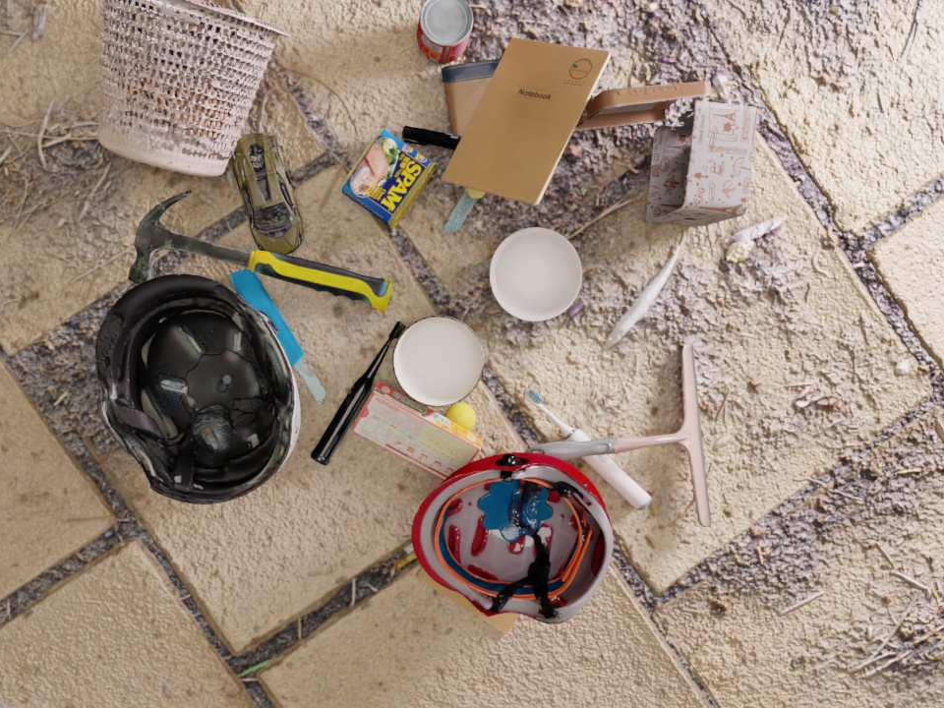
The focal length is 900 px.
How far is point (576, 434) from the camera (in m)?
1.19
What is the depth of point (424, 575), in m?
1.21
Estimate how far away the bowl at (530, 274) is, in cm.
116.7
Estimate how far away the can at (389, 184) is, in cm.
115.5
